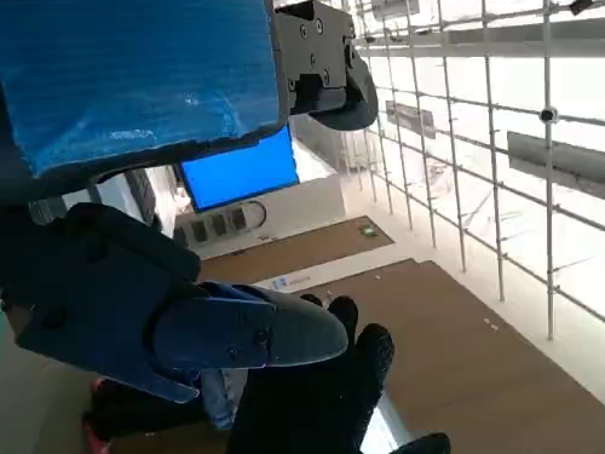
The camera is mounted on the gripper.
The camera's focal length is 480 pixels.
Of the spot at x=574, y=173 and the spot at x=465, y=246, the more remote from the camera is the spot at x=465, y=246.
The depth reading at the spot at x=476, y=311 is 3.36 m.
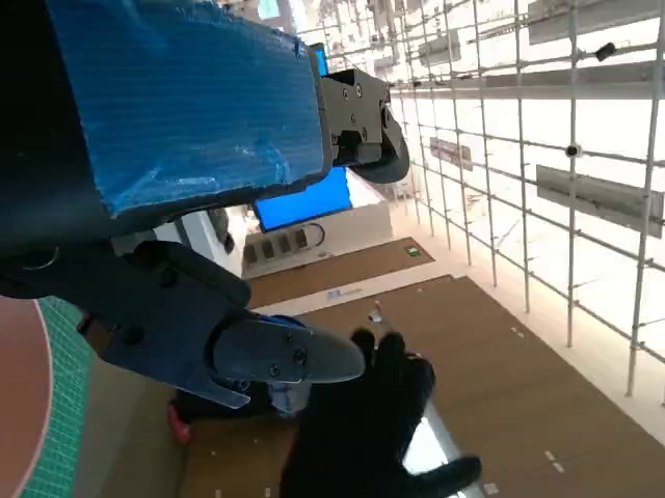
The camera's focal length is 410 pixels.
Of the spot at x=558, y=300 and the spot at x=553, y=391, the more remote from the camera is the spot at x=558, y=300.
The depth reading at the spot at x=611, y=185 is 2.92 m.
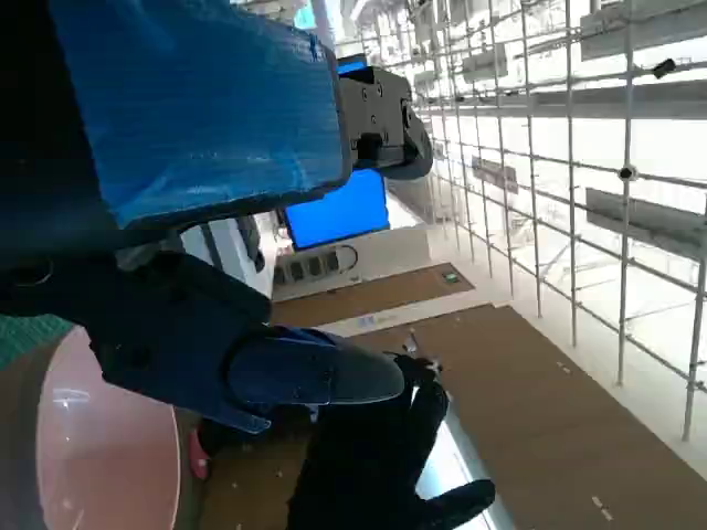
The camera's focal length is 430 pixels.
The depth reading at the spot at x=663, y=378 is 2.99 m.
